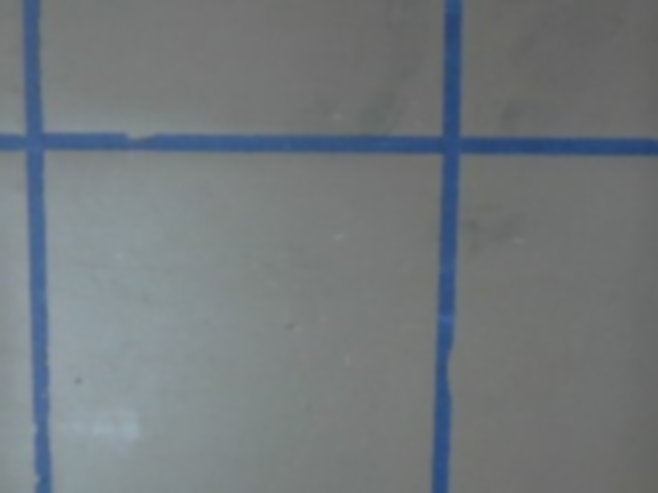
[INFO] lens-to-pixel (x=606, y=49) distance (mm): 458
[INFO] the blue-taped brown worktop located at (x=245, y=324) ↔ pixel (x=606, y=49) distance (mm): 265
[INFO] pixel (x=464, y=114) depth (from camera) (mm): 467
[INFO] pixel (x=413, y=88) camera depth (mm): 466
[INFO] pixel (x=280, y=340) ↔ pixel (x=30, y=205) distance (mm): 169
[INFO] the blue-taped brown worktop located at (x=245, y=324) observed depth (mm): 491
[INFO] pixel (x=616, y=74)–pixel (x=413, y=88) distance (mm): 117
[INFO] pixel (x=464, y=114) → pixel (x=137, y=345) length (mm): 239
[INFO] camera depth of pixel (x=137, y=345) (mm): 496
